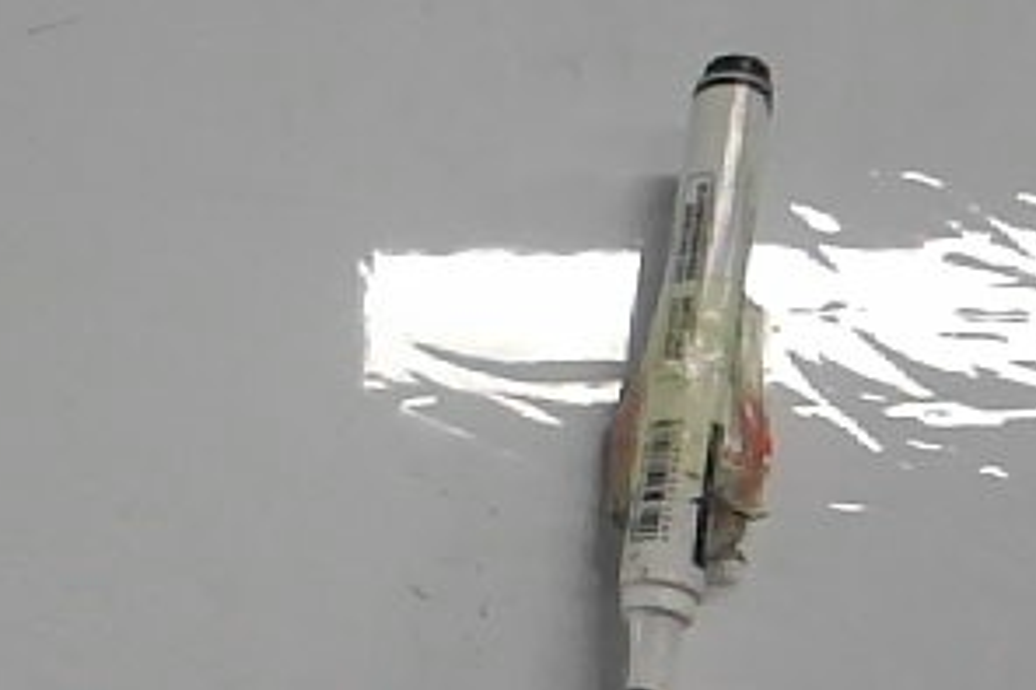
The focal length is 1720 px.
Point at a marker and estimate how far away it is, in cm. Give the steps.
Position in the image: (687, 425)
Opposite edges: (625, 396), (761, 398)
Apparent size = √((761 − 625)² + (398 − 396)²) = 136 px
True size ≈ 2.7 cm
Depth = focal length × true size ÷ apparent size = 1720 × 2.7 ÷ 136 = 34.1 cm
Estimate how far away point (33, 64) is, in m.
0.37
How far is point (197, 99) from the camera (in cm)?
36.5
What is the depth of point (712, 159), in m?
0.33
